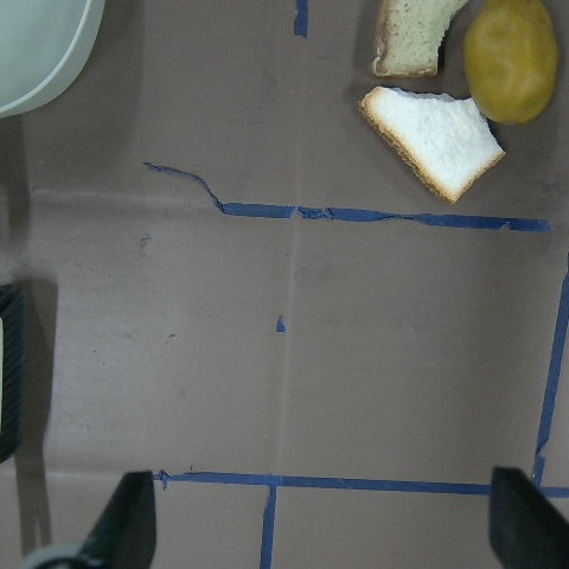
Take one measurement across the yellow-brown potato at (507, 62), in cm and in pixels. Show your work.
Real span ≈ 6.4 cm
Edge pixels: (464, 62), (557, 62)
Span in the image = 557 - 464 = 93 px
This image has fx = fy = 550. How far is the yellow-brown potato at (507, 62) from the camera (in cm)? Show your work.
Depth = focal length × real span / span in the image = 550 × 6.4 / 93 = 37.8 cm
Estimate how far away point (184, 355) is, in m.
0.473
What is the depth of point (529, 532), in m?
0.123
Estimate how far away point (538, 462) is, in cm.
49.5
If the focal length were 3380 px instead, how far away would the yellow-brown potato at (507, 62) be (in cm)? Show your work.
Depth = focal length × real span / span in the image = 3380 × 6.4 / 93 = 232.6 cm
